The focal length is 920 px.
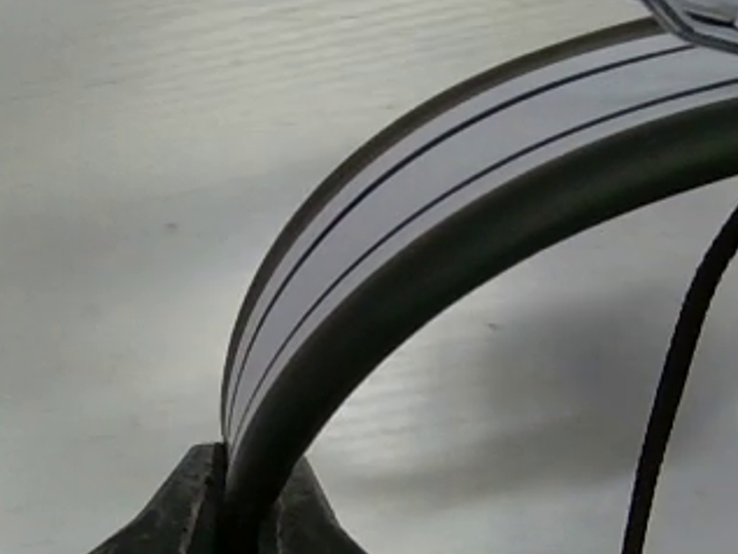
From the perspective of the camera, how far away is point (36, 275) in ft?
0.777

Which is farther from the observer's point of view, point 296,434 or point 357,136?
point 357,136

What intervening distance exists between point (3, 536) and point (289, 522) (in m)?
0.174

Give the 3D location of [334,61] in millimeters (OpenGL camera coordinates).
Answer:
(-10, 56, -246)

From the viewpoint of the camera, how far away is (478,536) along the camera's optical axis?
27.6 centimetres

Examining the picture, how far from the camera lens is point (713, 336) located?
282mm

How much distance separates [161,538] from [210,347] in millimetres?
153

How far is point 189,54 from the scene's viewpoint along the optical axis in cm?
23.8

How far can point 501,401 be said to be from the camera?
27.1cm

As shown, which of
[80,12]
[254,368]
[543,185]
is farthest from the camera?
[80,12]

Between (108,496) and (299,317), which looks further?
(108,496)

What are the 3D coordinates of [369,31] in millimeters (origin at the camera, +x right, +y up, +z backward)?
(-1, 64, -247)

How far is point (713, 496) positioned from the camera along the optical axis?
29.1 centimetres

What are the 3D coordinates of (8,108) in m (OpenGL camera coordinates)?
(-0.092, 0.043, -0.230)

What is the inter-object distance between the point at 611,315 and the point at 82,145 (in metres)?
0.156

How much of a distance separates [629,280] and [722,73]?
0.585ft

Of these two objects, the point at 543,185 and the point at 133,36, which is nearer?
the point at 543,185

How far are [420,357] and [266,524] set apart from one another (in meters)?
0.160

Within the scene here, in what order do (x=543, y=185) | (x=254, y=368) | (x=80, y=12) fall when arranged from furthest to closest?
(x=80, y=12), (x=254, y=368), (x=543, y=185)

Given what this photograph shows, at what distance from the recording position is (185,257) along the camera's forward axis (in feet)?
0.803

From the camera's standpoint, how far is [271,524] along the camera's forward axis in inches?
4.14

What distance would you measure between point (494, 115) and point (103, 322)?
6.33 inches

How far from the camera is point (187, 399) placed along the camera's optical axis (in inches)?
9.86
